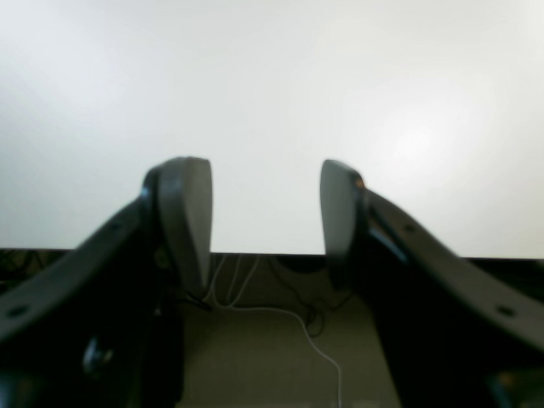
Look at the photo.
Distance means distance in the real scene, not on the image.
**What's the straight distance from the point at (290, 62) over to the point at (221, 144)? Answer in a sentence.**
The segment joining the point at (290, 62) and the point at (221, 144) has a length of 8.0 cm.

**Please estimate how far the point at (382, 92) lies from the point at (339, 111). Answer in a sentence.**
A string stretched from the point at (382, 92) to the point at (339, 111) would measure 3.9 cm.

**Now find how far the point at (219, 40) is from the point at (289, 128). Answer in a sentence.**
As the crow flies, the point at (289, 128) to the point at (219, 40) is 8.1 cm.

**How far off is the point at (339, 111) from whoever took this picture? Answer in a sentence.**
Looking through the camera, the point at (339, 111) is about 22.8 cm away.

